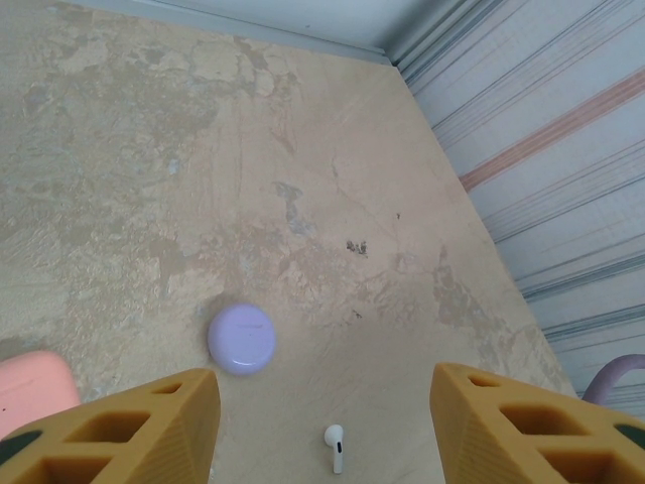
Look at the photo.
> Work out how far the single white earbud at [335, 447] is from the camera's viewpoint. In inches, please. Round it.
The single white earbud at [335, 447] is at a depth of 11 inches.
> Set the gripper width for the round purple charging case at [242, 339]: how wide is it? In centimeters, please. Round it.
The true width of the round purple charging case at [242, 339] is 5 centimeters.
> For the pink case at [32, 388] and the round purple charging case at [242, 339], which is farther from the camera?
Depth comparison of the pink case at [32, 388] and the round purple charging case at [242, 339]: the farther is the round purple charging case.
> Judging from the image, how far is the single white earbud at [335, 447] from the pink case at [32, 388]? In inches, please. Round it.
Going straight from the single white earbud at [335, 447] to the pink case at [32, 388] covers 8 inches.
